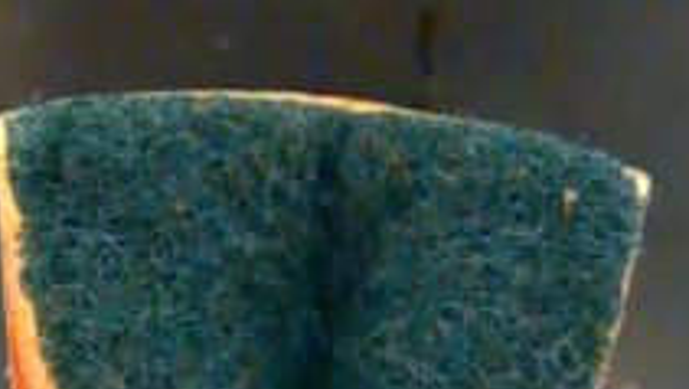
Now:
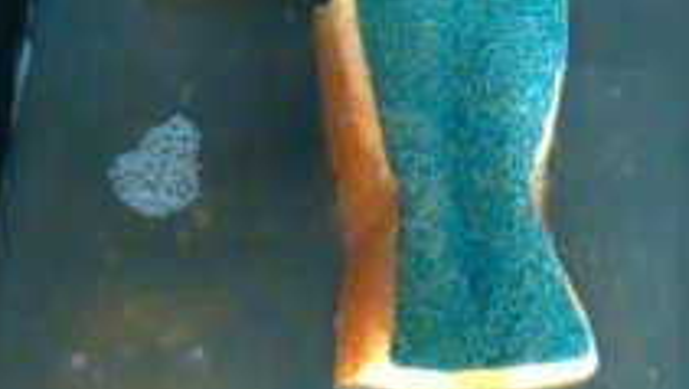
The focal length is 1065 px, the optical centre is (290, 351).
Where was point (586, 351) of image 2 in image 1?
out of view
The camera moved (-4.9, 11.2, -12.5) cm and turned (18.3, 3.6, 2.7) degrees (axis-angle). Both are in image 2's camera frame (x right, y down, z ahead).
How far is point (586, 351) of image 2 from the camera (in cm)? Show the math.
Same point in image 1: out of view, so can't triangulate
Depth ≈ 22.4 cm
